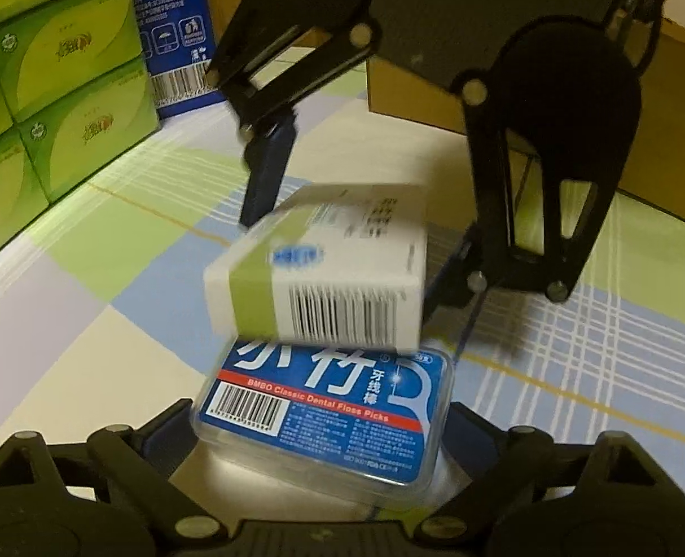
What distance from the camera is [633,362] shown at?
170 millimetres

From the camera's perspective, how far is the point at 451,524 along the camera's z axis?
61 mm

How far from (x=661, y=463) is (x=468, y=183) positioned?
0.206m

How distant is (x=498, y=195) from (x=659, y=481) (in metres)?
0.084

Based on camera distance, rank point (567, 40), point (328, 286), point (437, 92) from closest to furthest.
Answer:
point (567, 40)
point (328, 286)
point (437, 92)

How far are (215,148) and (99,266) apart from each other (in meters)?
0.144

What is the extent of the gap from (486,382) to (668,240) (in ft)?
0.636

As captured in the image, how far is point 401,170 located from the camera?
0.941 ft

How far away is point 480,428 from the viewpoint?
0.110 meters

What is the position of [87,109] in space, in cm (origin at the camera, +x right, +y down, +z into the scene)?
(-20.6, -14.4, 28.2)

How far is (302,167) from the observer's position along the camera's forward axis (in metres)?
0.294

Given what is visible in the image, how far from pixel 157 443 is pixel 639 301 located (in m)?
0.241

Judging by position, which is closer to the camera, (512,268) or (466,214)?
(512,268)

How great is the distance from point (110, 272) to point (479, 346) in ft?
0.681

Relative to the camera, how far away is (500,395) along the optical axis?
165mm

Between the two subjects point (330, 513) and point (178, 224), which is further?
point (178, 224)

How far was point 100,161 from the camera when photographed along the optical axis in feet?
1.033

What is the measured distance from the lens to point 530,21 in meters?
0.081

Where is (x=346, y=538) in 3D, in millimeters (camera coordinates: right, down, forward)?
(1, 41, 58)

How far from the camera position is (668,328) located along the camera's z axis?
0.181m

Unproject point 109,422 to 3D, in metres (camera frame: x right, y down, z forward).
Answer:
(-0.102, 0.062, 0.158)

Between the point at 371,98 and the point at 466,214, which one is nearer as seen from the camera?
the point at 466,214

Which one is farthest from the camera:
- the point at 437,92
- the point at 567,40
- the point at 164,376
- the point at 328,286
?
the point at 437,92
